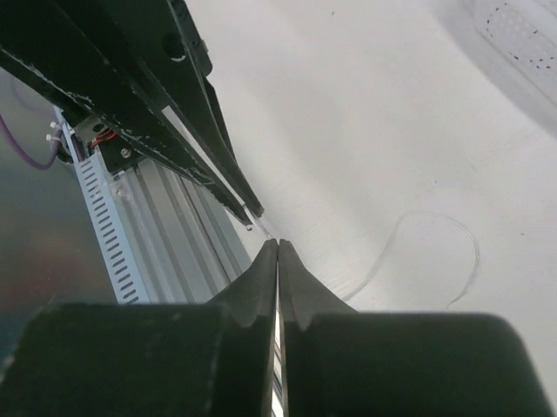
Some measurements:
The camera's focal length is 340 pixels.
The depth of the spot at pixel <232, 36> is 518 millimeters.
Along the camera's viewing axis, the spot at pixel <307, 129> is 435 millimeters out.
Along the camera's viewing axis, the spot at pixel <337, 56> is 467 millimeters out.
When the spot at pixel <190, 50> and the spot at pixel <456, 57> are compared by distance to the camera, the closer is the spot at pixel <190, 50>.
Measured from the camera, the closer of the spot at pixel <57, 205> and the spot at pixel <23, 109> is the spot at pixel <57, 205>.
